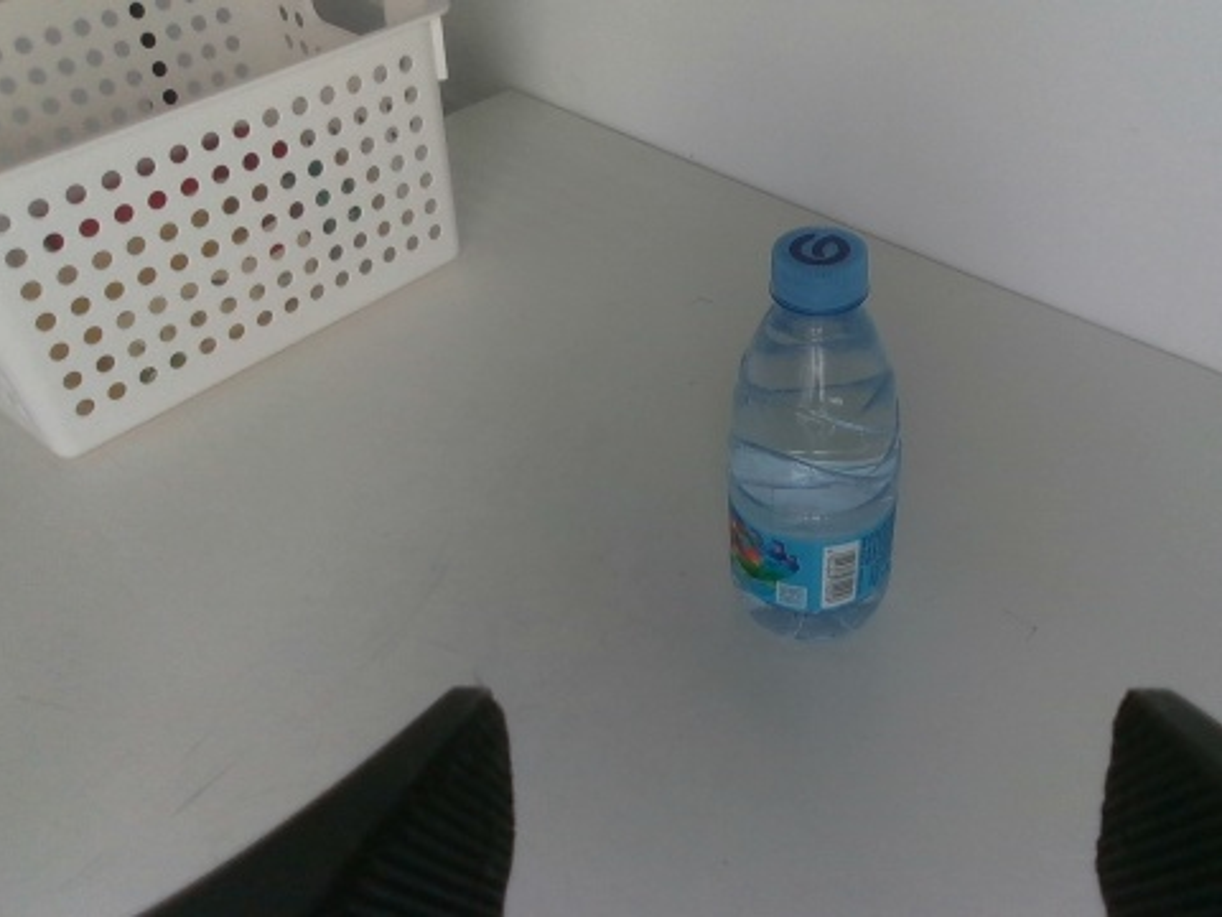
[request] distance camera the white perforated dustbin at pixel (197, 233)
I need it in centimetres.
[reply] The camera is separated from the white perforated dustbin at pixel (197, 233) by 52.9 cm.
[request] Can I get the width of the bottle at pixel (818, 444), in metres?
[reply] Side to side, the width of the bottle at pixel (818, 444) is about 0.059 m.
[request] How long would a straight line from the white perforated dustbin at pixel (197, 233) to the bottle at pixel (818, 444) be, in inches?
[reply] The 3D distance between the white perforated dustbin at pixel (197, 233) and the bottle at pixel (818, 444) comes to 12.8 in.
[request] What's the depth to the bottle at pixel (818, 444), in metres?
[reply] From the lens, the bottle at pixel (818, 444) is about 0.384 m away.
